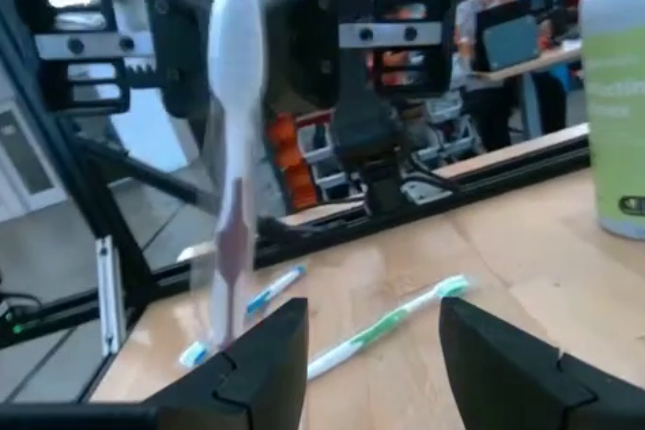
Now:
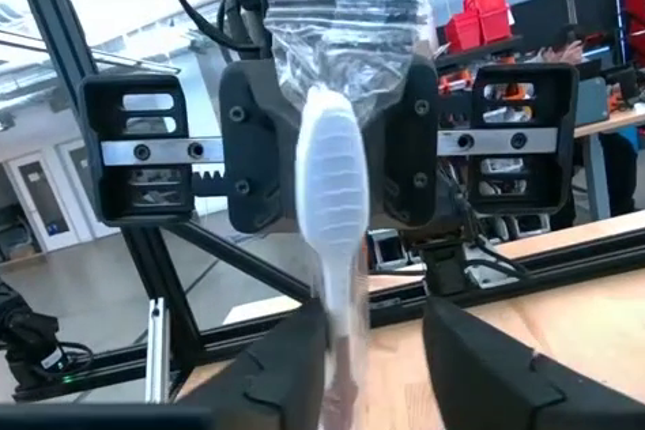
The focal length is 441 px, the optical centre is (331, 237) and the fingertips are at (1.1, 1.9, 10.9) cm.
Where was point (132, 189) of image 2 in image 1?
[70, 85]
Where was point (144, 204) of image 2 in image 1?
[84, 99]
